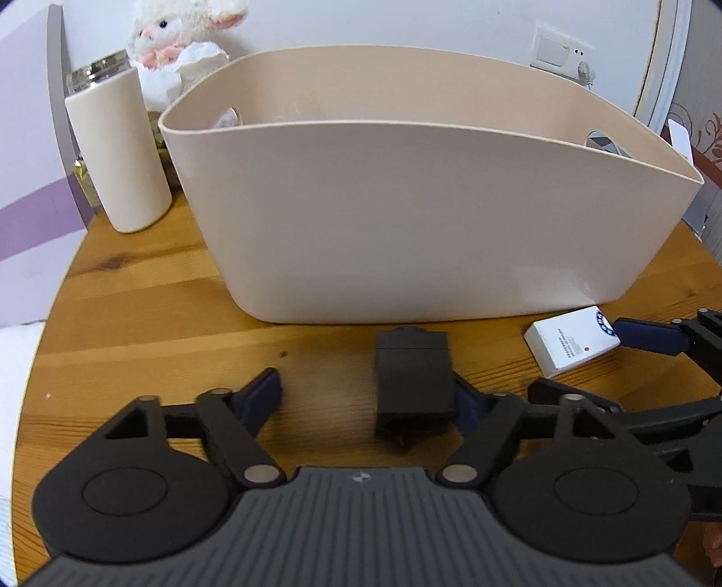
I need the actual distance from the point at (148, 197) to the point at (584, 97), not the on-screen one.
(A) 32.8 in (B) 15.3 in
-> B
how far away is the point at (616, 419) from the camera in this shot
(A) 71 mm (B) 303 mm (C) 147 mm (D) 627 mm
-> A
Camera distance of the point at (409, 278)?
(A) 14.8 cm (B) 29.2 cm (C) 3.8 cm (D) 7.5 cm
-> A
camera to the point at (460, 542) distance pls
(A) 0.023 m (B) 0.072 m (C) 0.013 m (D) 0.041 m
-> D
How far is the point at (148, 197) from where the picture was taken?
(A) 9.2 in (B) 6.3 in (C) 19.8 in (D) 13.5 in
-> A
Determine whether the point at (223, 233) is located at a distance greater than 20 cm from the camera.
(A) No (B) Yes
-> A
